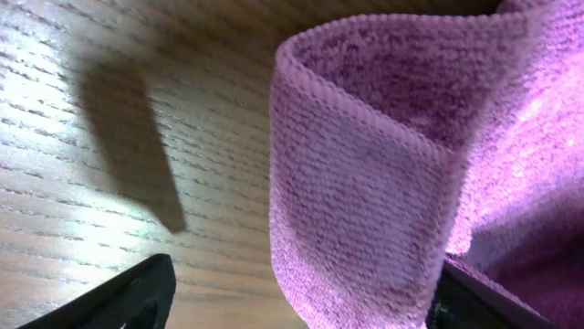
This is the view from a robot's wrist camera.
How far back from the lens is the spot at [188, 102]?

83 mm

What distance is there between the spot at [134, 45] and the spot at [141, 89]?

11 mm

What's the distance from my viewpoint to the spot at [517, 175]?

136 mm

Determine the additional camera distance of the spot at [38, 314] over the spot at [109, 176].

21 mm

Let me check the distance from the spot at [38, 314] to the spot at [234, 120].

105 mm

